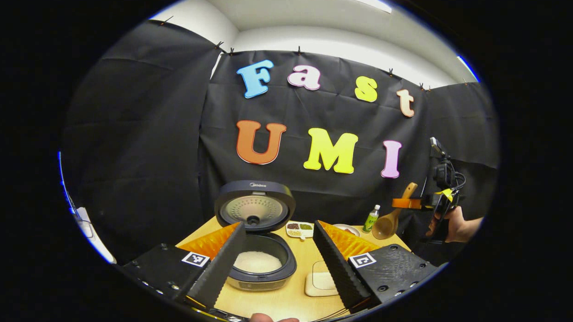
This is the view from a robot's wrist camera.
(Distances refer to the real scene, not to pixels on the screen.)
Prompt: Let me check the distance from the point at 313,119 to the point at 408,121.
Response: 32.5 inches

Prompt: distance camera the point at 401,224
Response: 34.1 inches

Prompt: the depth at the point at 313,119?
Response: 36.7 inches

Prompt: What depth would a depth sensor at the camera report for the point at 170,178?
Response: 27.4 inches

